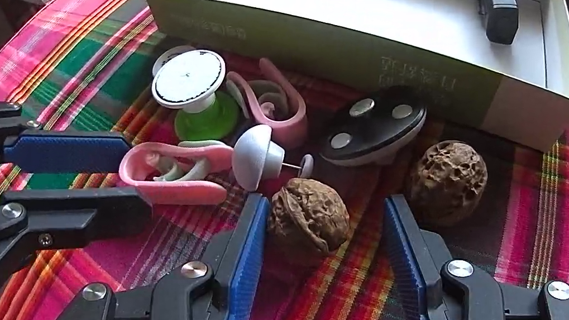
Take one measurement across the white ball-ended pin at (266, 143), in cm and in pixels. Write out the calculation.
True size: about 2.0 cm
Edge pixels: (262, 124), (275, 176)
Size in the image = sqrt((275 - 262)^2 + (176 - 124)^2) = 54 px
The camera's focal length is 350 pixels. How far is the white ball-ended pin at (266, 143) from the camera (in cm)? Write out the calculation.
Depth = focal length * true size / size in the image = 350 * 2.0 / 54 = 13.0 cm
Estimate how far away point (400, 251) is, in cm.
9.1
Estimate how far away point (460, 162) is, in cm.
10.7
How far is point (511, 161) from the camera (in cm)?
13.6
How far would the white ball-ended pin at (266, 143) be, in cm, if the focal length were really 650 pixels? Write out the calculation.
Depth = focal length * true size / size in the image = 650 * 2.0 / 54 = 24.1 cm
